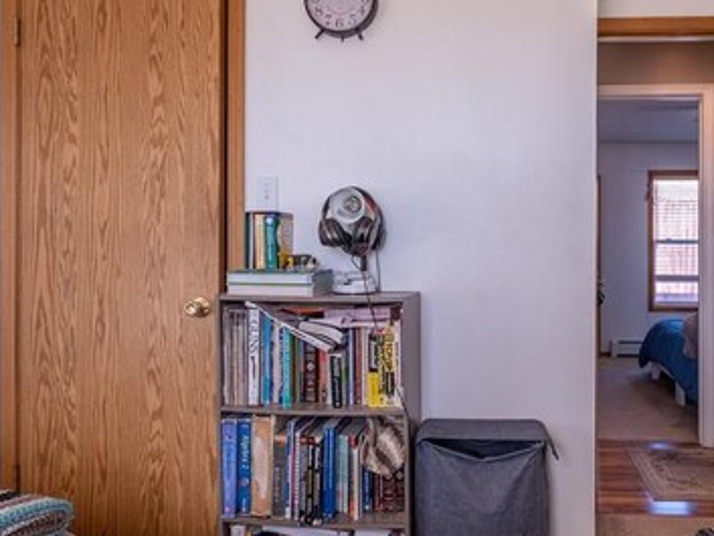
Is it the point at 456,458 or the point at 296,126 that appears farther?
the point at 296,126

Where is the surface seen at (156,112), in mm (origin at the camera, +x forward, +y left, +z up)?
(2629, 641, 496)

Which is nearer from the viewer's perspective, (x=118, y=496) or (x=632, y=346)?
(x=118, y=496)

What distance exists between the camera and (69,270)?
8.69 ft

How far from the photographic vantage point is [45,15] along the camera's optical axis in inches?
106

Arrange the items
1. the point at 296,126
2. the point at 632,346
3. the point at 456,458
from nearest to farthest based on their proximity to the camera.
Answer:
the point at 456,458 → the point at 296,126 → the point at 632,346

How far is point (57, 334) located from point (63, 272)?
0.21m

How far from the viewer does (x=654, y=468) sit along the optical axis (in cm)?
443

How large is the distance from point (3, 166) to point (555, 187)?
5.85ft

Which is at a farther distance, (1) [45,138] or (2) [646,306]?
(2) [646,306]

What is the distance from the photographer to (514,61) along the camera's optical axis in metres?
2.62

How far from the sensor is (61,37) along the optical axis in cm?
268

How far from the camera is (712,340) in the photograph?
4.88m

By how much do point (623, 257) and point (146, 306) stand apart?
23.4 feet

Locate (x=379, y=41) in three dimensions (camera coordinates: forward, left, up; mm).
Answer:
(2644, -67, 711)

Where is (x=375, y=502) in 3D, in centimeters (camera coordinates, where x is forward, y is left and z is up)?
(232, -5, -66)

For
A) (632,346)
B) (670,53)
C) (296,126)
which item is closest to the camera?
(296,126)

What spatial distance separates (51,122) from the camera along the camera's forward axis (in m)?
2.68

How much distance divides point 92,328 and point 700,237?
12.3ft

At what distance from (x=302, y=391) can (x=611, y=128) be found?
6.37 m

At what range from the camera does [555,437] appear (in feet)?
8.43

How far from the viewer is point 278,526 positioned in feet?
7.62

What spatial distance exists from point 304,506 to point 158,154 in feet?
3.90
